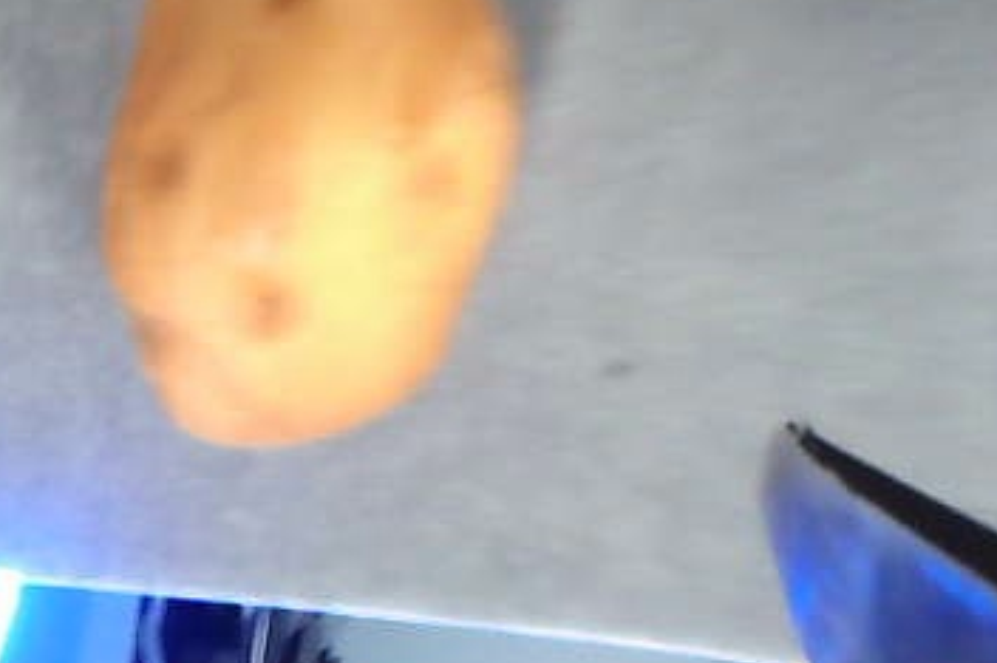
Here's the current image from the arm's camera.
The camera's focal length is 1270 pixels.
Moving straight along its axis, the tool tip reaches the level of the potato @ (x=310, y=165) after 6.5 cm.
